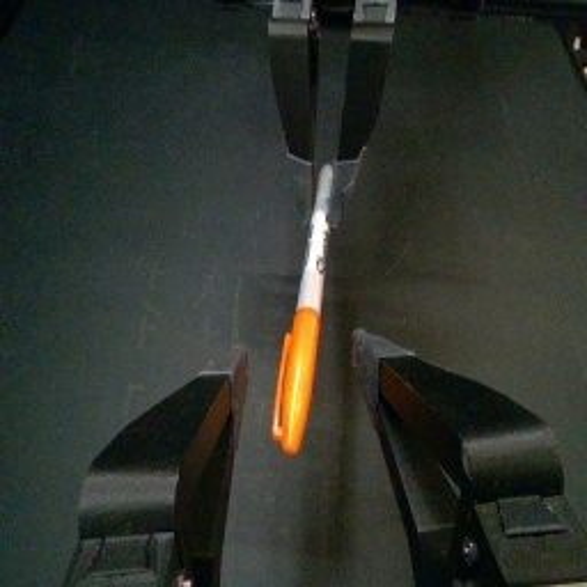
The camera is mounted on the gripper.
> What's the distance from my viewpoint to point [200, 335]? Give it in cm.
approximately 28.5 centimetres
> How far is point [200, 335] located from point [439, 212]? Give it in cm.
approximately 23.5 centimetres
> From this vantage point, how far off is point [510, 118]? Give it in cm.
approximately 39.5 centimetres
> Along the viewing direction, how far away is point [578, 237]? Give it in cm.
approximately 33.4 centimetres
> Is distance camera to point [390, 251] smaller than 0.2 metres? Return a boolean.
false
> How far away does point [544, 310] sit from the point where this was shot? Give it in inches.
approximately 11.9 inches
